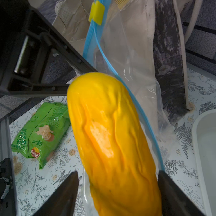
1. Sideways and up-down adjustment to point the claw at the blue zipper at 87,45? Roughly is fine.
Roughly 3 centimeters left and 9 centimeters up.
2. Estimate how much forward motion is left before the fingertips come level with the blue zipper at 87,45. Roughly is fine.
Approx. 7 centimeters.
